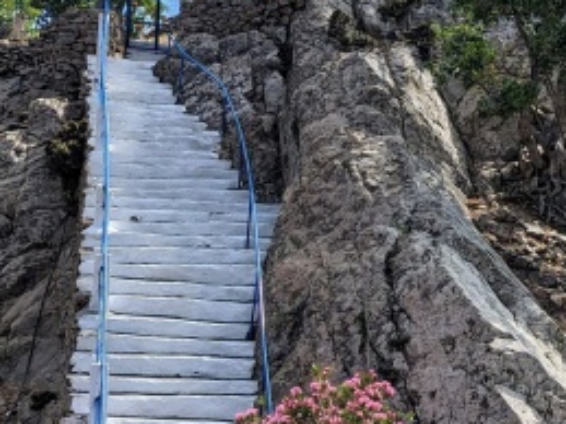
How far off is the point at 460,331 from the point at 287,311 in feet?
8.94

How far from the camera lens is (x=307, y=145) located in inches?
659

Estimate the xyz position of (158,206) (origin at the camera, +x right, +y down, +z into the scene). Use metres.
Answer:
(-1.79, -0.09, 17.61)

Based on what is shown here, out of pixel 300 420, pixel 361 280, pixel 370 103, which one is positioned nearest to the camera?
pixel 300 420

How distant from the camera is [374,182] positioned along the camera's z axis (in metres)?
15.2

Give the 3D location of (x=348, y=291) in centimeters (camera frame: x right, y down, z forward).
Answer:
(81, 96, 1399)

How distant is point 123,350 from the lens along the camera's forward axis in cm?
1455

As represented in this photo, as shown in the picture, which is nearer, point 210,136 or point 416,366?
point 416,366

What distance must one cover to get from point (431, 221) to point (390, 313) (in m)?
1.58

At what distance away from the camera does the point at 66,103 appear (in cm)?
2242

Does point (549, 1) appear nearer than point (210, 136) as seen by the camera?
Yes

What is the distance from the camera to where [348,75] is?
17512mm

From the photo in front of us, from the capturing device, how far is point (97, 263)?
52.3 ft

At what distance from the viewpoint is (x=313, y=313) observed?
46.8ft

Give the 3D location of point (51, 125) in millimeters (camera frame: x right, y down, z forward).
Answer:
(-4073, -1567, 21707)

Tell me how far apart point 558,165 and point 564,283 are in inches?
107

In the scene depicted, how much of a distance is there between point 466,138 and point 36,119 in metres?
8.33

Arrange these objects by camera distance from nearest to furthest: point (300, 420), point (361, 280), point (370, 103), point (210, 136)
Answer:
point (300, 420)
point (361, 280)
point (370, 103)
point (210, 136)

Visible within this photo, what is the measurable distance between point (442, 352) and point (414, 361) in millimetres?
353

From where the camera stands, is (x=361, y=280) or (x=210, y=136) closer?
(x=361, y=280)

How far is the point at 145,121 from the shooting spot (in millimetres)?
20549

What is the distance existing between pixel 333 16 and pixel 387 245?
7366 mm

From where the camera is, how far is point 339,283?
1419 centimetres
